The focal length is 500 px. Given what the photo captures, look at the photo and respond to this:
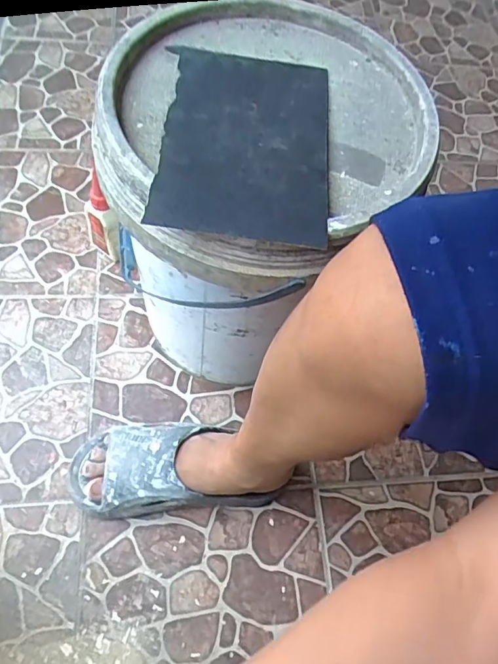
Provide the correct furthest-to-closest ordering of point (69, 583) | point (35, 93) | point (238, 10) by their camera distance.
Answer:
point (35, 93) → point (69, 583) → point (238, 10)

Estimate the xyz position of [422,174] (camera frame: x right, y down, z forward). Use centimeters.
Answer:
(14.7, -13.3, 42.5)

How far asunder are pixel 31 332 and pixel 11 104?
1.572ft

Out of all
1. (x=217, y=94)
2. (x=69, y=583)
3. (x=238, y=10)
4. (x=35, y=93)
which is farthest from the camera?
(x=35, y=93)

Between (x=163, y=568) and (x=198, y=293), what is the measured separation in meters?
0.347

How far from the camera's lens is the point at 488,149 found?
3.365 ft

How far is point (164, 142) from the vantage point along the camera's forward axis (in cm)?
41.5

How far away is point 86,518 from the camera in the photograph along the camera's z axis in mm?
625

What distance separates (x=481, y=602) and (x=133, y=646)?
460 millimetres

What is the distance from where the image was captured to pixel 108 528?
24.65 inches

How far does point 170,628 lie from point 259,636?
10.4 cm

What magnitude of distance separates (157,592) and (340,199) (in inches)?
19.39

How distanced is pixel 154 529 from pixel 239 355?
24.4cm

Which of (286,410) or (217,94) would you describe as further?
(217,94)

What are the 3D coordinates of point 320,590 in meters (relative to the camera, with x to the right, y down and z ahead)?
(0.089, 0.320, 0.623)

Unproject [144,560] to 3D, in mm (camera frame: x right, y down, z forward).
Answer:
(-127, 278, 613)

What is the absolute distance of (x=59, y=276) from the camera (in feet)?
2.545

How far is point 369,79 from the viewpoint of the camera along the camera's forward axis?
50.0cm

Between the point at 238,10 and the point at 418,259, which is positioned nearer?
the point at 418,259

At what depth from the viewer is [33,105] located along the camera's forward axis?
0.931m

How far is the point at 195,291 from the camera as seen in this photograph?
501 mm

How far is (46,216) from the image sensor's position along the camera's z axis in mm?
831
